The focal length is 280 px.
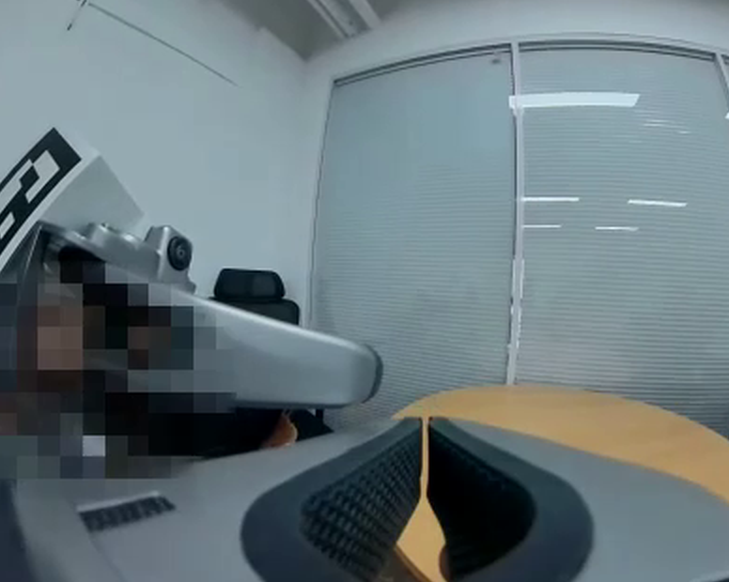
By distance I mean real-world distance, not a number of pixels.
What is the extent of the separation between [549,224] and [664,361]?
0.767m

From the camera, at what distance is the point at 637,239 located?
31.05 inches

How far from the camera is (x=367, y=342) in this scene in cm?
142.9

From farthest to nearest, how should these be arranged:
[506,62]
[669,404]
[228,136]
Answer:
[228,136] > [506,62] > [669,404]

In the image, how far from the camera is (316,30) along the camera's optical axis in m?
1.626

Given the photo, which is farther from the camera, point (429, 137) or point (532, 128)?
point (429, 137)

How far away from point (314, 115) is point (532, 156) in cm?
129.1

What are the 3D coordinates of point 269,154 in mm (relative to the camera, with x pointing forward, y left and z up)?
(1564, 577, 783)

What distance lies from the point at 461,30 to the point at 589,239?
1291 millimetres

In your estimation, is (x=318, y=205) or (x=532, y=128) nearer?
(x=532, y=128)

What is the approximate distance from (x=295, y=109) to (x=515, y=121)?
53.42 inches

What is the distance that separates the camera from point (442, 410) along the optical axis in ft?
2.753

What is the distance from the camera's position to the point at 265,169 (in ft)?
5.104

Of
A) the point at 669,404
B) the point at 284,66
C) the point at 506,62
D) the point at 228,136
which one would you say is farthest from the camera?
the point at 284,66

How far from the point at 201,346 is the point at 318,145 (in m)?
1.722

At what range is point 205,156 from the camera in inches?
49.92

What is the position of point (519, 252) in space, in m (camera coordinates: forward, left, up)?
(1.045, -0.636, 0.158)

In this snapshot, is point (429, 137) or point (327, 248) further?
point (327, 248)

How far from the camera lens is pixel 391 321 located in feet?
4.451

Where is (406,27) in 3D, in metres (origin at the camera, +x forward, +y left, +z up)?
(1.274, -0.174, 1.550)

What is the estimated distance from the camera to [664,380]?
28.83 inches

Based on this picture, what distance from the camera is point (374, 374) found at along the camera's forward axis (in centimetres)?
10.7

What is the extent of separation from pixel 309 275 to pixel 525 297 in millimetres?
1113
